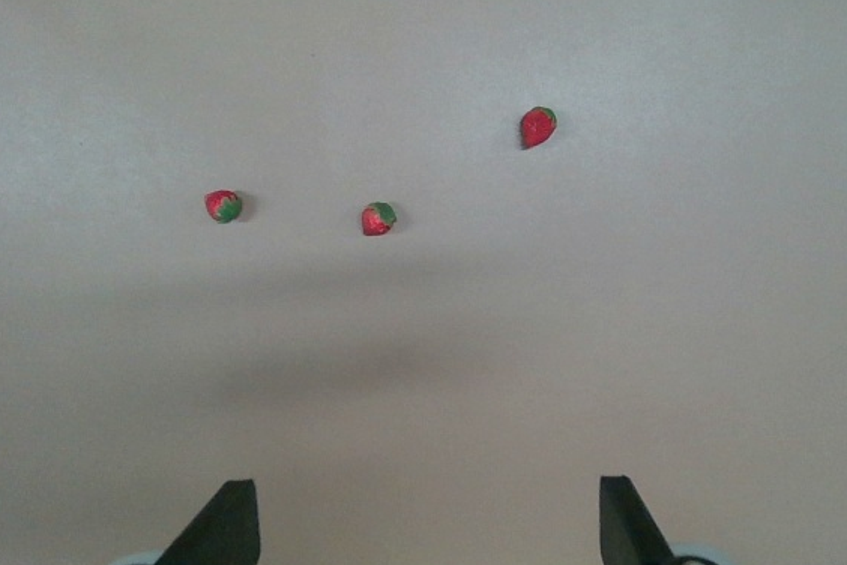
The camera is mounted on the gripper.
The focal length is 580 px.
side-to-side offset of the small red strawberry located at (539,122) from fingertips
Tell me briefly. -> Approximately 82 mm to the right.
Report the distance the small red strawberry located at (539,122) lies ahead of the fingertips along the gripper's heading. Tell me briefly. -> Around 403 mm forward.
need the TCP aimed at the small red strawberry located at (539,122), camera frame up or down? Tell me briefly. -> It has to go up to point at the small red strawberry located at (539,122).
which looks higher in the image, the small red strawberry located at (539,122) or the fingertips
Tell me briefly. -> The small red strawberry located at (539,122) is higher in the image.
